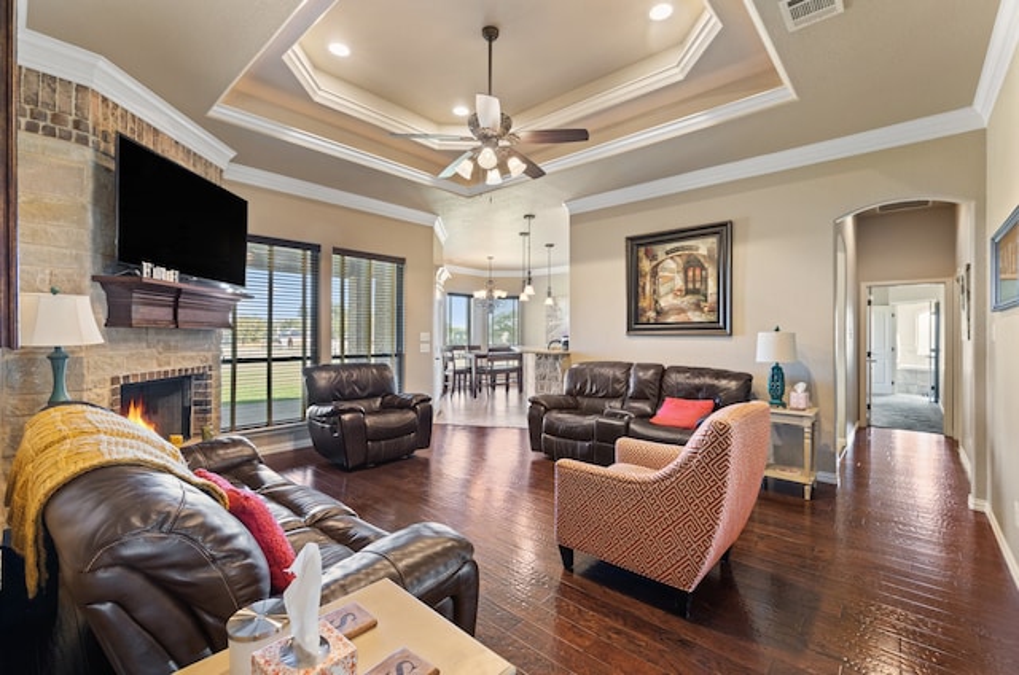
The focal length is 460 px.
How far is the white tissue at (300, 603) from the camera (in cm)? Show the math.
Edges: (306, 543), (304, 665)
True size ≈ 20.3 cm
Apparent size = sqrt((306 - 304)^2 + (665 - 543)^2) = 122 px
Depth = focal length * true size / apparent size = 460 * 20.3 / 122 = 76.5 cm
